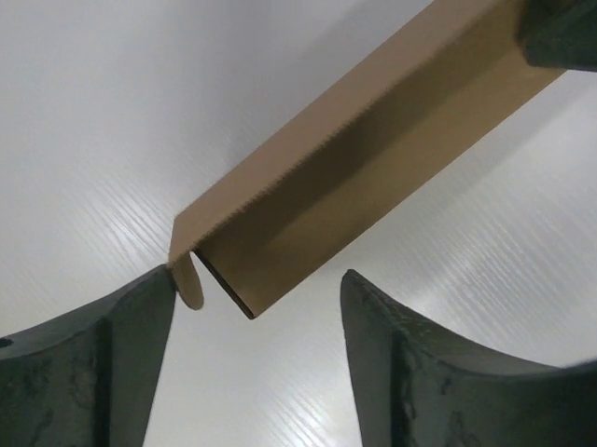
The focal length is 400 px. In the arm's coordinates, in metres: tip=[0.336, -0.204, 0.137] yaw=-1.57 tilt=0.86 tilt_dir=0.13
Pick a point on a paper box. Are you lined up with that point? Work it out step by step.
Paper box: pixel (365, 158)
Where the gripper would land if lowered straight down: (266, 266)
Offset right in the picture ≈ 0.040 m
Offset up in the picture ≈ 0.044 m
Picture right, in the arm's axes = (cos(yaw), sin(yaw)) = (cos(-1.57), sin(-1.57)) = (0.001, -1.000)
Picture up, in the arm's axes = (-sin(yaw), cos(yaw)) = (1.000, 0.001)
Move = offset right × picture right + offset up × picture up = 0.040 × (0.001, -1.000) + 0.044 × (1.000, 0.001) = (0.044, -0.040) m
Goal = tip + move = (0.336, -0.204) + (0.044, -0.040) = (0.380, -0.244) m
Distance to move = √(0.044² + (-0.040)²) = 0.059 m
Lined up (within 0.02 m)? 0.059 ≥ 0.02, so no
